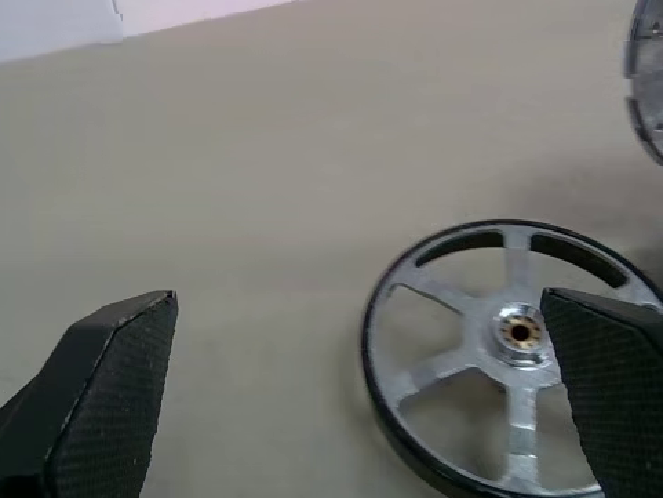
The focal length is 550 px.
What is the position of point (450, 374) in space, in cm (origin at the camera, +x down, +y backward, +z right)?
(3.1, -13.7, 3.0)

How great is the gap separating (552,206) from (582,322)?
0.16 meters

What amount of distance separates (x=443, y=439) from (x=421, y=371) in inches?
0.89

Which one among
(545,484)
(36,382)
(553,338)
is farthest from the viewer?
(545,484)

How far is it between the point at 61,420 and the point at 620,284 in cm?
14.4

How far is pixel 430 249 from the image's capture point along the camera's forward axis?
16.3 centimetres

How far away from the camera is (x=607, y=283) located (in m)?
0.16

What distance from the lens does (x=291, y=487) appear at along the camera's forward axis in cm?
13.8

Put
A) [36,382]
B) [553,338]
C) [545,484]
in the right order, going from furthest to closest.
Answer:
[545,484] > [553,338] > [36,382]

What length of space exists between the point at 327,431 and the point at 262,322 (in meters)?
0.05

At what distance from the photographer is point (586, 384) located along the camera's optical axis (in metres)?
0.09

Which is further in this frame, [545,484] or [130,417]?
[545,484]

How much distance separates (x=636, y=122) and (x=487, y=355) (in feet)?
0.31

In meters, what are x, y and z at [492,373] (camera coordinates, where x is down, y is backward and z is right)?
(0.030, -0.134, 0.039)

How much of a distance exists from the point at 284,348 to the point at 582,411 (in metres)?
0.10

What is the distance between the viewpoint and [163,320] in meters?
0.10

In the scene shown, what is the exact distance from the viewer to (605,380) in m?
0.08

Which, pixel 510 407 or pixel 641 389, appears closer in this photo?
pixel 641 389

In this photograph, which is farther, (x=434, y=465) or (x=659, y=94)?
(x=659, y=94)

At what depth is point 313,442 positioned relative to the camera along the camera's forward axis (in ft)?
0.49

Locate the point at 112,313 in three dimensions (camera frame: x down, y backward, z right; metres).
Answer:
(0.010, -0.081, -0.033)

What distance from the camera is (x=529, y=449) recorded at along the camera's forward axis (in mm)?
125

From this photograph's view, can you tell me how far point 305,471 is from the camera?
0.14 meters
